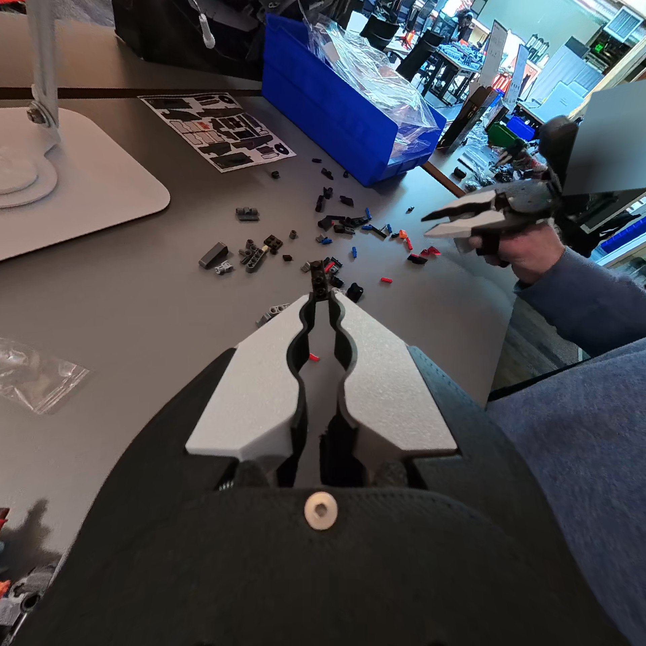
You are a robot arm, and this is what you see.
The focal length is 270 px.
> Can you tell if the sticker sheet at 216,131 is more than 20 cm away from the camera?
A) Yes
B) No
A
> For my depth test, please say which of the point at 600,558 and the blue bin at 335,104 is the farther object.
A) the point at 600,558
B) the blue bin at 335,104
B
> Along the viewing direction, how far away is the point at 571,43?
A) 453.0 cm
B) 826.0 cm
A
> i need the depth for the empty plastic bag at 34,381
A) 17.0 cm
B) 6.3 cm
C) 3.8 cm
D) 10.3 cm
A
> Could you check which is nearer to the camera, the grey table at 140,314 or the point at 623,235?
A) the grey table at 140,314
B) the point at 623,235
A
